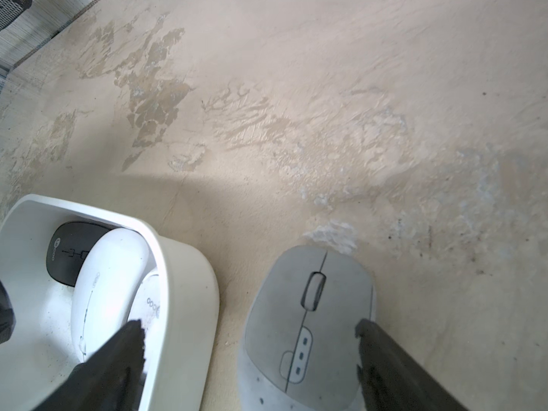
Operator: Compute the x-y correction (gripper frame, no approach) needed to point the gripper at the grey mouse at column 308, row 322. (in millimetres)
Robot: 28 millimetres to the right and 21 millimetres down.
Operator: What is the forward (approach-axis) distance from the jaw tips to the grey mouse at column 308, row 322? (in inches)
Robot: 0.9 inches.
